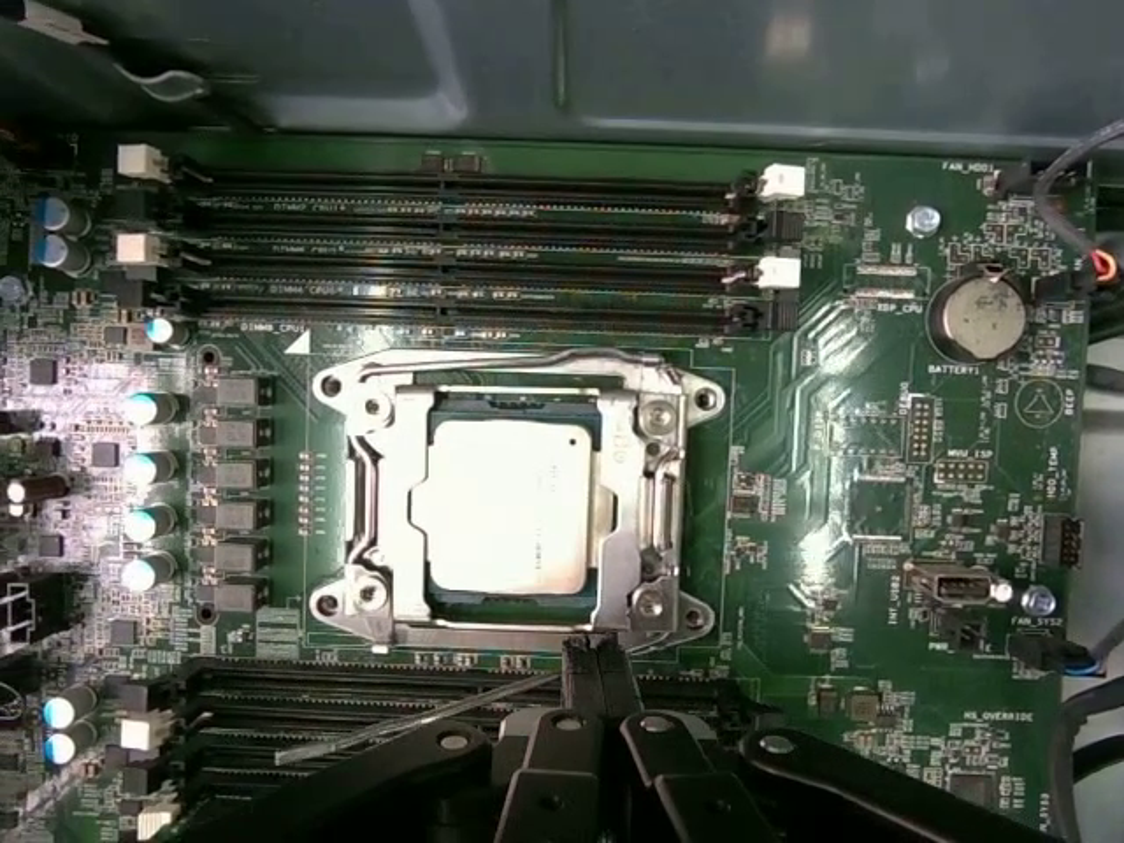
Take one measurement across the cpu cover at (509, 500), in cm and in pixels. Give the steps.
Physical size ≈ 8.1 cm
Edges: (352, 499), (681, 502)
Size in the image = √((681 − 352)² + (502 − 499)²) = 329 px
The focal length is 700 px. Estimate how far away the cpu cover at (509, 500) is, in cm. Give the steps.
Depth = focal length × physical size / size in the image = 700 × 8.1 / 329 = 17.2 cm
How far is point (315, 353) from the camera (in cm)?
17.5
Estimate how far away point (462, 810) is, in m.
0.101
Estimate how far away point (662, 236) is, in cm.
17.0
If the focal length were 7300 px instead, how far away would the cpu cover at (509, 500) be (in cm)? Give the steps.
Depth = focal length × physical size / size in the image = 7300 × 8.1 / 329 = 179.7 cm
